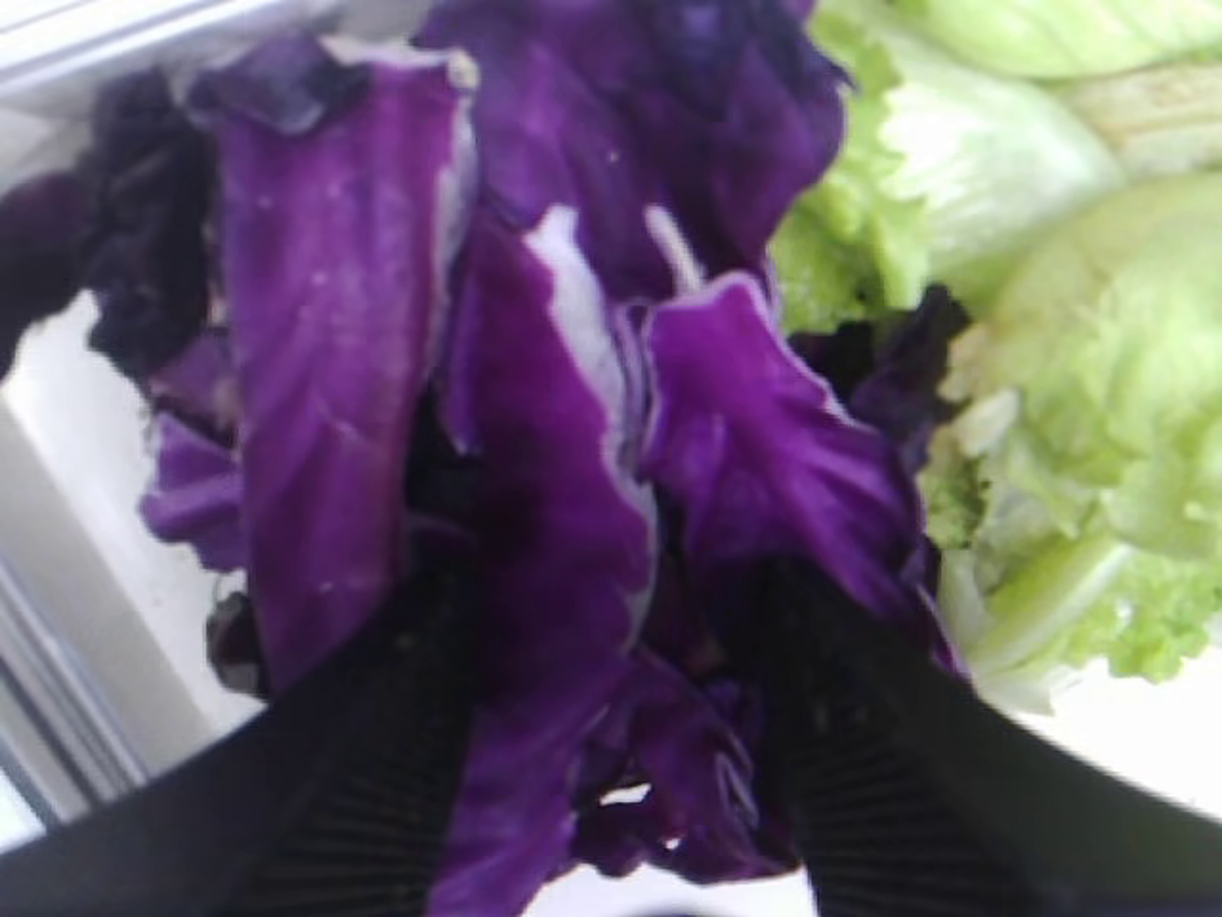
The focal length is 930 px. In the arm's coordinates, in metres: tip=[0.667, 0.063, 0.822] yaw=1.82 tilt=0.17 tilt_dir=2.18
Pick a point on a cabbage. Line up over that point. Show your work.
Cabbage: pixel (556, 575)
Going straight down, the gripper lands at: (621, 630)
Gap right in the picture ~ -0.009 m
Gap up in the picture ~ 0.010 m
Picture right, in the arm's axes = (cos(yaw), sin(yaw)) = (cos(1.82), sin(1.82)) = (-0.247, 0.969)
Picture up, in the arm's axes = (-sin(yaw), cos(yaw)) = (-0.969, -0.247)
Move = gap right * picture right + gap up * picture up = -0.009 * (-0.247, 0.969) + 0.010 * (-0.969, -0.247) = (-0.007, -0.011) m
New position = tip + move = (0.667, 0.063) + (-0.007, -0.011) = (0.660, 0.052) m
Distance to move = sqrt((-0.007)**2 + (-0.011)**2) = 0.013 m
Lined up already (within 0.02 m)? 0.013 < 0.02, so yes
